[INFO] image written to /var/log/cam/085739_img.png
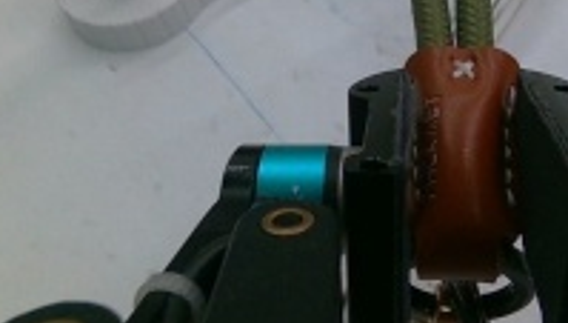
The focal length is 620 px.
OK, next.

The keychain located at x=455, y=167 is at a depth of 0.091 m.
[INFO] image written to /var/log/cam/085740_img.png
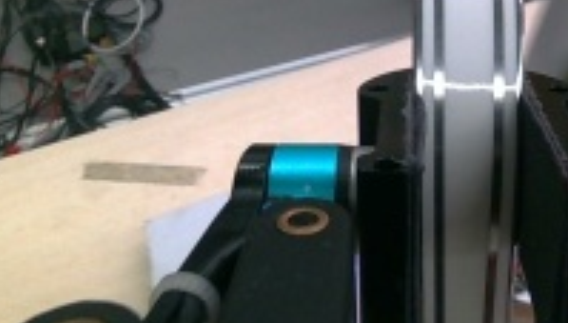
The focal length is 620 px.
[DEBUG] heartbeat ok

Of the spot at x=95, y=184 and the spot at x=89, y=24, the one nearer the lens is the spot at x=95, y=184.
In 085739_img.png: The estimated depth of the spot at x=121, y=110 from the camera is 0.252 m.
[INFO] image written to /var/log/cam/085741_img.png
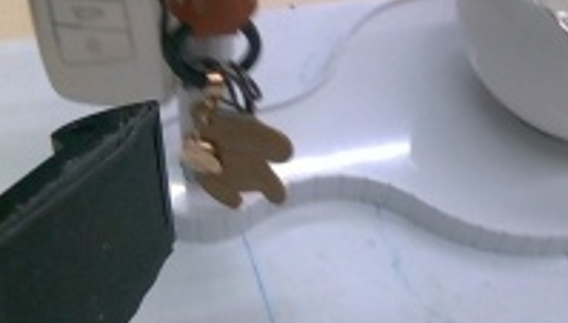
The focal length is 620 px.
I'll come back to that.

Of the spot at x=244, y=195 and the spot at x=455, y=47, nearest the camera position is the spot at x=244, y=195.
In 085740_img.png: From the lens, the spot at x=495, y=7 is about 0.084 m away.
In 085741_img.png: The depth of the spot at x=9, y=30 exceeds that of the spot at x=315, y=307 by 0.115 m.
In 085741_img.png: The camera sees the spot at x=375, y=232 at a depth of 0.259 m.
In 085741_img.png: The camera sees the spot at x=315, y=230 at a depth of 0.259 m.
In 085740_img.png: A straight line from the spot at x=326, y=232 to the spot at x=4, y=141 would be 1.178 m long.
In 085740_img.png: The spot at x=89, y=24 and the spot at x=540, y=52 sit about 1.260 m from each other.
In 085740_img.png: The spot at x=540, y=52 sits 0.145 m from the camera.
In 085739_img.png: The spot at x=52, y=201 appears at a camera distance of 0.239 m.
